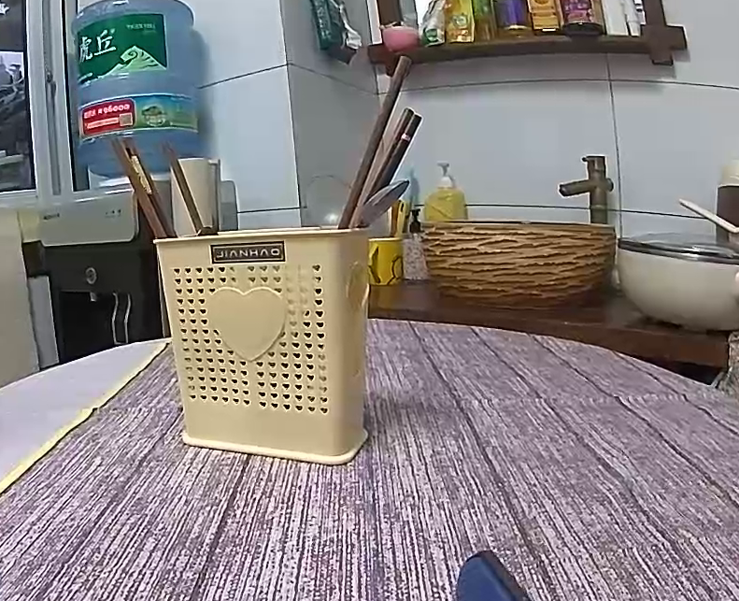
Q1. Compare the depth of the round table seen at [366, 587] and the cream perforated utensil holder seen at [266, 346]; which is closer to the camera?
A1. round table

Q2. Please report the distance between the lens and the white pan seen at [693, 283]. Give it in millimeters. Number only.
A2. 764

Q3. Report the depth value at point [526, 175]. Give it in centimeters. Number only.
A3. 131.4

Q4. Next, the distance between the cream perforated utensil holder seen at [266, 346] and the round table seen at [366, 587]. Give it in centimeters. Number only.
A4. 18.0

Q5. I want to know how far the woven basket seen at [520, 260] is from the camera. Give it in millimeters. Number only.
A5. 932

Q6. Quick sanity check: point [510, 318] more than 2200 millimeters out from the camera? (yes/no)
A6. No.

